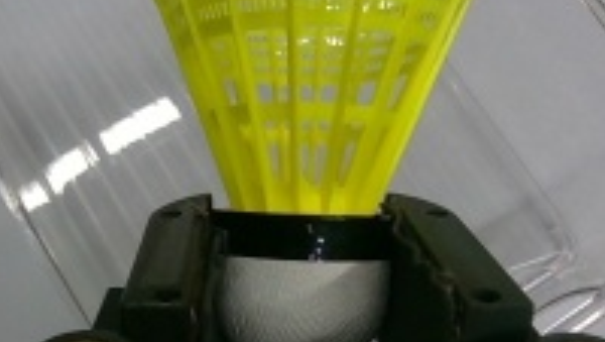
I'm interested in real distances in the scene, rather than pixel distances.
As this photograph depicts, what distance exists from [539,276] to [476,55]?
0.285 feet

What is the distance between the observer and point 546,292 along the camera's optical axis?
244mm

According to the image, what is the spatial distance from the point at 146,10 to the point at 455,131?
0.412ft

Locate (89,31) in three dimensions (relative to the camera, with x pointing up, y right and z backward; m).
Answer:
(0.053, -0.081, -0.248)

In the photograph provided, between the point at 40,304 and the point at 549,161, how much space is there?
7.63 inches

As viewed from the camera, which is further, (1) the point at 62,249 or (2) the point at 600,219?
(2) the point at 600,219

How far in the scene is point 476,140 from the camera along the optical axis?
256 millimetres

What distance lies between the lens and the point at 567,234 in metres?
0.251

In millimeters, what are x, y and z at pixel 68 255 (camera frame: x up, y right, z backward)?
(-30, -84, -226)

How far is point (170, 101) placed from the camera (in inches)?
9.63

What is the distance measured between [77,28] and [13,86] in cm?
3.2

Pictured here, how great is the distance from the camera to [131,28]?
9.86 inches

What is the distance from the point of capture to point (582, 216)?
0.831 ft

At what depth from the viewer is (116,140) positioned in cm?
23.9

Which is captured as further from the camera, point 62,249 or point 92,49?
point 92,49

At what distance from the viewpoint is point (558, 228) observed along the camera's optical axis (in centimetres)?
25.1

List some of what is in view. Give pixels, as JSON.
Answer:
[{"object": "yellow shuttlecock", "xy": [319, 34]}]
